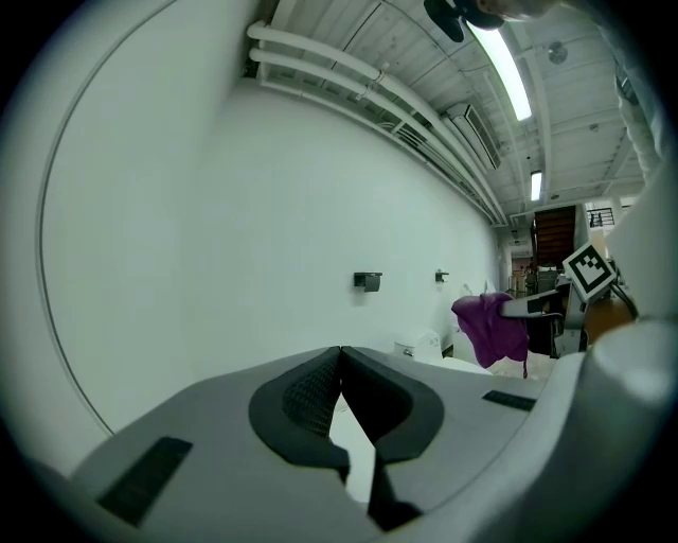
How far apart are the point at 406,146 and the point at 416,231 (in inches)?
38.87

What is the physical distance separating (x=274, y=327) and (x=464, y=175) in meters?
2.947

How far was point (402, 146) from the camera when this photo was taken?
1550 mm

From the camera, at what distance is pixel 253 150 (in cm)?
82.5

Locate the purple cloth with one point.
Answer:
(488, 325)

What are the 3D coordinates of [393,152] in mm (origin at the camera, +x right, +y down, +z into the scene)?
(604, -1272, 1466)

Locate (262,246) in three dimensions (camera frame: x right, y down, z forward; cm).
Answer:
(-42.8, -13.0, 86.0)

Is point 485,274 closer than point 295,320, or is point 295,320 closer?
point 295,320

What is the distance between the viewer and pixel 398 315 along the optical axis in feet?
4.459

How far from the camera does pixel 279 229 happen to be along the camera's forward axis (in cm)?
90.9

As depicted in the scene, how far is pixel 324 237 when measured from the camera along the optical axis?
1.047 meters

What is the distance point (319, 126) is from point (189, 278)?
1420 mm

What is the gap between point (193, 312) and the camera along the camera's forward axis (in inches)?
26.26

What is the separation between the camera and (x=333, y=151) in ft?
3.628

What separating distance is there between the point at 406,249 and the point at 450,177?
1810mm

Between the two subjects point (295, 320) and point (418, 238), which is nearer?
point (295, 320)

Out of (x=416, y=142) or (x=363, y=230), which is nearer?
(x=363, y=230)

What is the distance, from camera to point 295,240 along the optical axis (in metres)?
0.952
